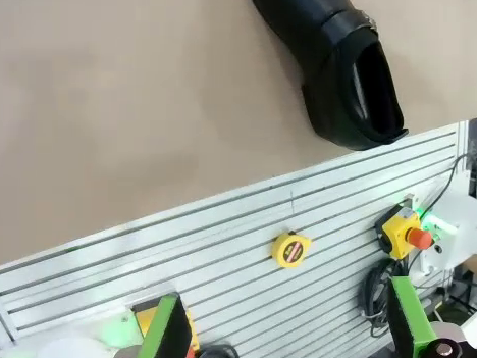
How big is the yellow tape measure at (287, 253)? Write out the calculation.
True size ≈ 6.0 cm
Opposite edges: (281, 267), (296, 234)
Size in pixels = √((296 - 281)² + (267 - 234)²) = 36 px
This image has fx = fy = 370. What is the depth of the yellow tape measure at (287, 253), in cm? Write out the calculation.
Depth = focal length · true size / size in pixels = 370 · 6.0 / 36 = 61.7 cm
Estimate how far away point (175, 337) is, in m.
0.13
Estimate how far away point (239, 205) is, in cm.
55.9
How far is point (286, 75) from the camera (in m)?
0.39
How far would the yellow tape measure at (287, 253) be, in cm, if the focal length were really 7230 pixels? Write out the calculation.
Depth = focal length · true size / size in pixels = 7230 · 6.0 / 36 = 1205.0 cm
